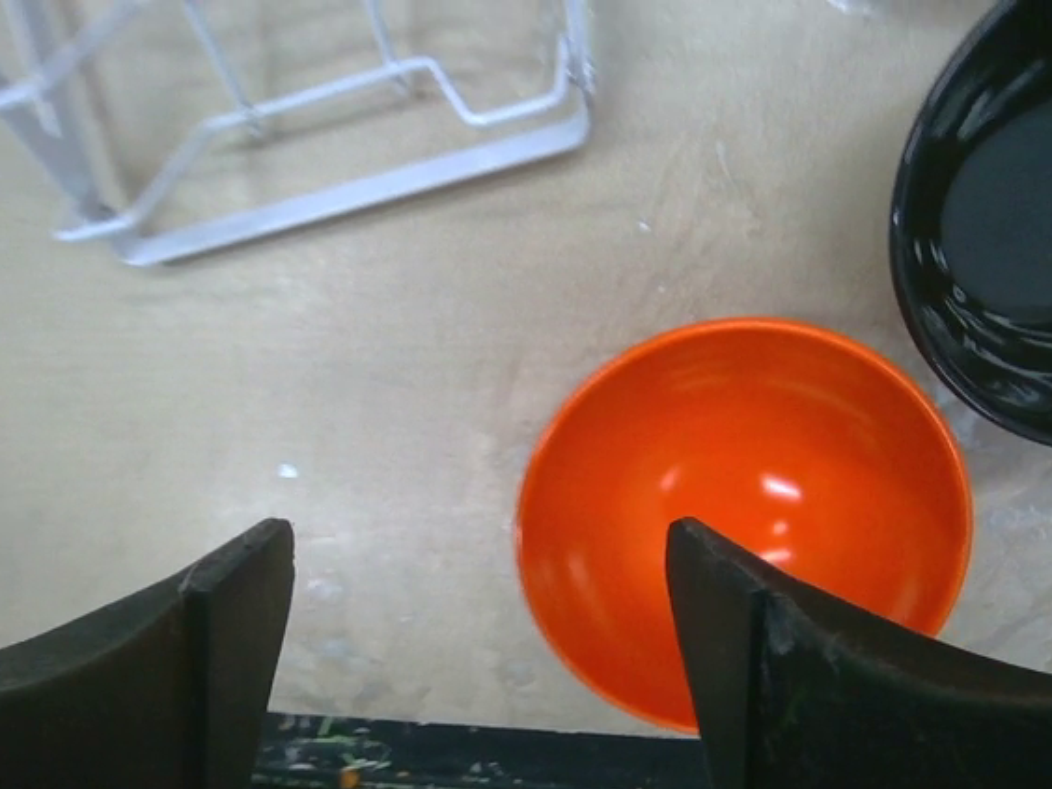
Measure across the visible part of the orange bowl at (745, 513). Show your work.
Physical span ≈ 11.1 cm
Opposite edges: (525, 595), (945, 424)
Apparent span = √((945 - 525)² + (595 - 424)²) = 453 px
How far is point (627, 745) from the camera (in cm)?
26.8
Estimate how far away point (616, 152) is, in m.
0.219
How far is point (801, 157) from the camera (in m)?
0.213
